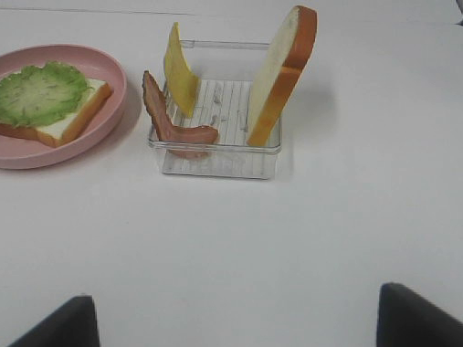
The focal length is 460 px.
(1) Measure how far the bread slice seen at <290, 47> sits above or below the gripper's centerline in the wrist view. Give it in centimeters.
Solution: Just 5.4 cm up.
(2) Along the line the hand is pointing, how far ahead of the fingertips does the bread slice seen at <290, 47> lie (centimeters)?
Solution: It's 34.3 cm.
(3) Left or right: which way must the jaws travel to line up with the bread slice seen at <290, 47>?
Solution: Looks like right.
